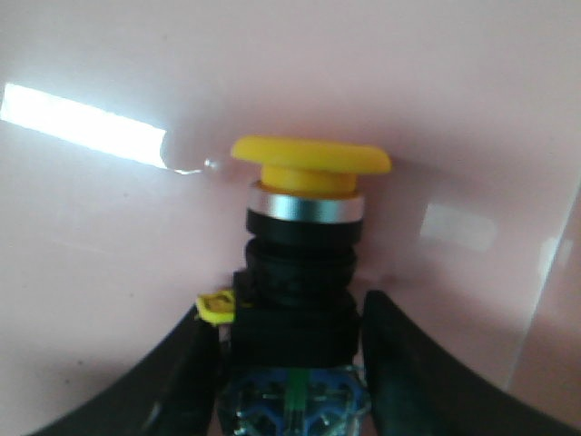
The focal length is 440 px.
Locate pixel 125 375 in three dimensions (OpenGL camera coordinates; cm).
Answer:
(-3.0, -2.9, -7.9)

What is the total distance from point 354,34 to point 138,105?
6.1cm

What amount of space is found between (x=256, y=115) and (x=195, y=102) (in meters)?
0.017

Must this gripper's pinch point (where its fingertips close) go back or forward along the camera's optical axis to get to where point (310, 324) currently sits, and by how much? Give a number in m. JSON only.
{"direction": "back", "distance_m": 0.019}

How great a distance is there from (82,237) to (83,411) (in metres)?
0.062

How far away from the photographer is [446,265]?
0.429 ft

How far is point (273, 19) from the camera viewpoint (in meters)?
0.119

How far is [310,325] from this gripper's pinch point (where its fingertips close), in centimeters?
2.1

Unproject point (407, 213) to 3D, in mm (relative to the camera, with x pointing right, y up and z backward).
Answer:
(32, -1, -128)

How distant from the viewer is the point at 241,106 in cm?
12.2

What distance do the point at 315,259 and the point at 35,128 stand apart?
0.079m

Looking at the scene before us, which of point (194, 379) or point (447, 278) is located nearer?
point (194, 379)

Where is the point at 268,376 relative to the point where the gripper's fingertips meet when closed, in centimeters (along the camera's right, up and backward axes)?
(-0.7, -0.6, 1.7)

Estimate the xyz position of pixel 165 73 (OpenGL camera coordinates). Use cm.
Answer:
(-3.4, 3.6, -11.9)

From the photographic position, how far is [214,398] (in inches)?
4.01

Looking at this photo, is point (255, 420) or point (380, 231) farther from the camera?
point (380, 231)

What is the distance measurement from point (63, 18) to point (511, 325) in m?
0.152

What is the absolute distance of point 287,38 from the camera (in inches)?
4.74

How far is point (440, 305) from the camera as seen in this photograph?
5.20 inches

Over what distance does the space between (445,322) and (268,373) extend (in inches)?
2.37

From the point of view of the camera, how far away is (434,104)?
12.5cm

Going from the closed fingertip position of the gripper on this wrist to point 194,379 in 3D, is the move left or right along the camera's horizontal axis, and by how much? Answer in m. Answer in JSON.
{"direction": "left", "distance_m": 0.020}

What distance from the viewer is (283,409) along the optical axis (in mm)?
101

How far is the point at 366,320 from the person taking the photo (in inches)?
4.16

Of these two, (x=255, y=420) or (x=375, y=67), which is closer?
(x=255, y=420)
